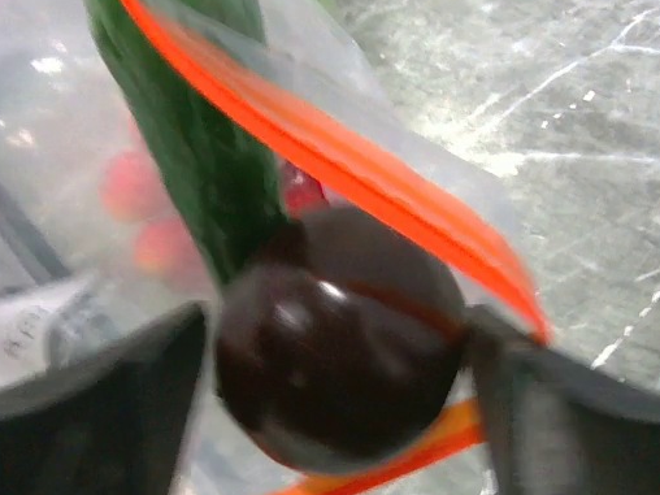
Estimate how far from the lens the dark maroon fruit at (x=321, y=334) is. Give it in m.
Answer:
around 0.121 m
In this picture, how far from the camera is the surface at (x=72, y=431) in m?
Answer:
around 0.077 m
Which is closer to where the photo was taken from, the surface at (x=473, y=320) or the surface at (x=632, y=101)?
Answer:
the surface at (x=473, y=320)
Estimate how far the dark maroon fruit at (x=321, y=334) lies from the surface at (x=473, y=320) in the physical scene. Give it in m.
Answer:
around 0.040 m
Find the distance between the surface at (x=439, y=73) and the camera. Give it in m.
Answer:
around 0.334 m
Give me the depth of the surface at (x=391, y=321). Give it in m.
Answer:
around 0.121 m
